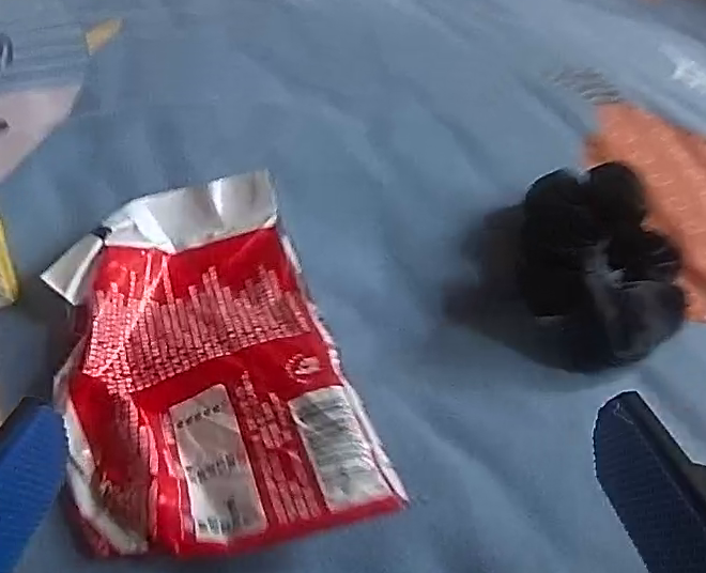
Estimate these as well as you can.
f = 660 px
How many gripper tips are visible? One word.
Two

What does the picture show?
A crumpled red and silver wrapper and a black scrunchie lie on blue patterned fabric, with blue and black gripper tips at the edges.

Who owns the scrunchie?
The photo can't show who owns it.

camera to the black scrunchie @ (596, 281) distance pls
Measure in mm.
About 206 millimetres.

I need to know which is nearer the camera, the spot at pixel (214, 542) or the torn red snack wrapper @ (211, 372).
The spot at pixel (214, 542).

